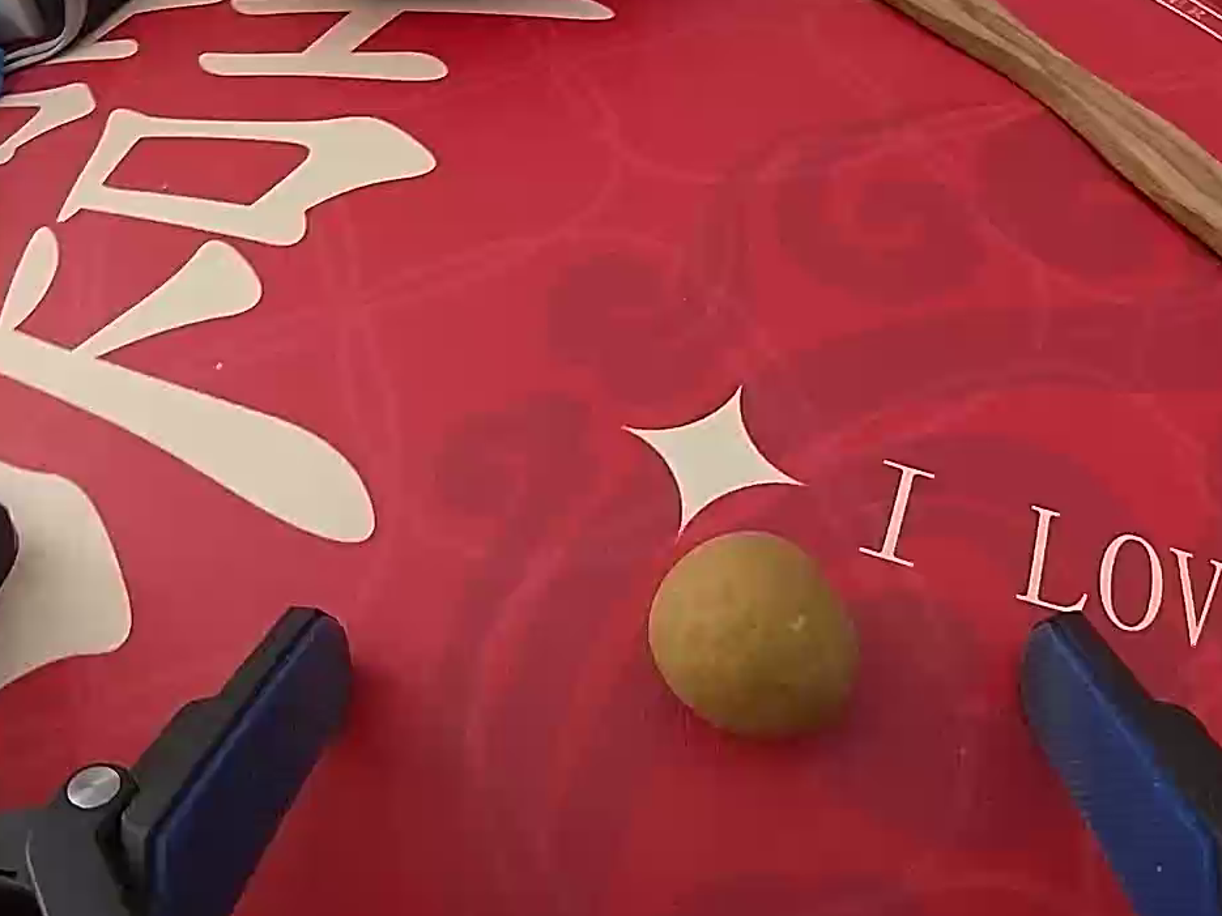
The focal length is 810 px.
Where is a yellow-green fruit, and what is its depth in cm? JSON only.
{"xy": [753, 652], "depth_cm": 9.5}
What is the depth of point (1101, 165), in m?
0.182
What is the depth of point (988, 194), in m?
0.174
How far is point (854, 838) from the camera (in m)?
0.098
